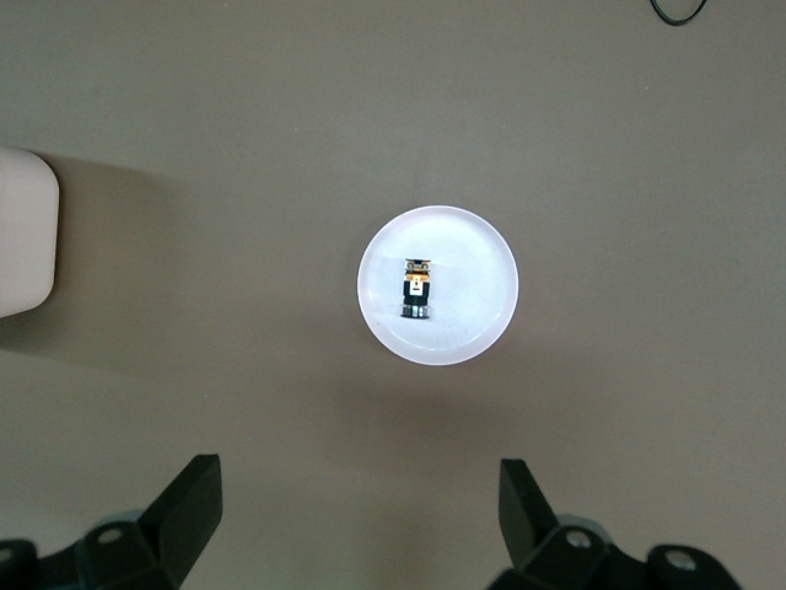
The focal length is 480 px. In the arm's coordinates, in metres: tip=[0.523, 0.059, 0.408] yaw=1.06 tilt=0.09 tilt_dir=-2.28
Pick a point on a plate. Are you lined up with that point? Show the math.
Plate: pixel (473, 275)
Where the gripper would land: (412, 313)
Error right in the picture ≈ 0.070 m
Error up in the picture ≈ 0.044 m
Picture right, in the arm's axes = (cos(yaw), sin(yaw)) = (cos(1.06), sin(1.06)) = (0.489, 0.872)
Picture up, in the arm's axes = (-sin(yaw), cos(yaw)) = (-0.872, 0.489)
Move = error right · picture right + error up · picture up = 0.070 · (0.489, 0.872) + 0.044 · (-0.872, 0.489) = (-0.004, 0.083) m
Goal = tip + move = (0.523, 0.059) + (-0.004, 0.083) = (0.519, 0.142) m
Distance to move = √((-0.004)² + 0.083²) = 0.083 m
Lined up (within 0.02 m)? 0.083 ≥ 0.02, so no
